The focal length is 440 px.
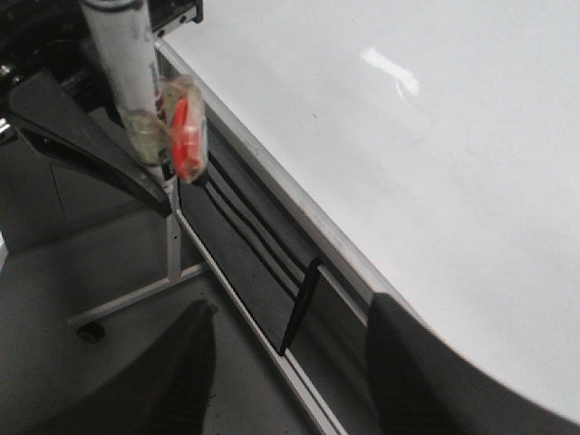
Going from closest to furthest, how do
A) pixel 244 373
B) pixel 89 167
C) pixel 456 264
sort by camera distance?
pixel 89 167, pixel 456 264, pixel 244 373

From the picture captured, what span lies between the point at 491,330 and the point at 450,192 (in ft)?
0.413

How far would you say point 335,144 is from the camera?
1.614 ft

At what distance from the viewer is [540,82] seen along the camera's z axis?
0.376 m

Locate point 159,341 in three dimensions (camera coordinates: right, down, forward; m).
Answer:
(-0.027, 0.027, 0.089)

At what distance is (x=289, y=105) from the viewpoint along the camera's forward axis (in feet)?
1.750

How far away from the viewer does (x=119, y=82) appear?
14.8 cm

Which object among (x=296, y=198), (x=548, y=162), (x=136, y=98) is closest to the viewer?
(x=136, y=98)

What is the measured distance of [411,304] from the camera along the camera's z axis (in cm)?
42.9

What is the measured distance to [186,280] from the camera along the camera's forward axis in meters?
1.339

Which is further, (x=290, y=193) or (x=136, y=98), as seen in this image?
(x=290, y=193)

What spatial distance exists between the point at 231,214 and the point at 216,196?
0.051 meters

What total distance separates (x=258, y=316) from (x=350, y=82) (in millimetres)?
477

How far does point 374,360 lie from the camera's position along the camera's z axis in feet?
0.348

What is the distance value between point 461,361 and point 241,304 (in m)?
0.803

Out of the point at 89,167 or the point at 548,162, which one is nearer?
the point at 89,167

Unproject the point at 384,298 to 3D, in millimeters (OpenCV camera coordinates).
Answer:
(23, 23, 112)

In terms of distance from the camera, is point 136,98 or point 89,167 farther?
point 89,167

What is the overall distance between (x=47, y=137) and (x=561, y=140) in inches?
14.51

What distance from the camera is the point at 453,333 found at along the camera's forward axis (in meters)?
0.404

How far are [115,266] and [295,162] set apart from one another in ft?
3.270

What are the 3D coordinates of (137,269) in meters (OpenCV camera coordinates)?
(-0.469, 0.185, 1.337)

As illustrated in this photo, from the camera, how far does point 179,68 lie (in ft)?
2.155
